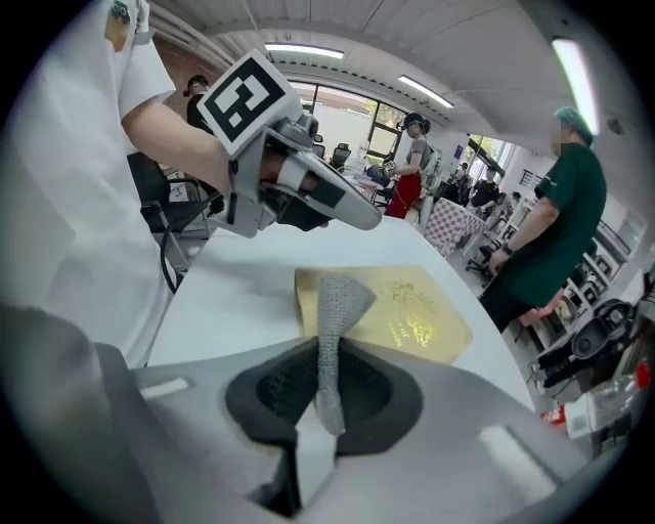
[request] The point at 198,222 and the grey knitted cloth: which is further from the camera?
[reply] the point at 198,222
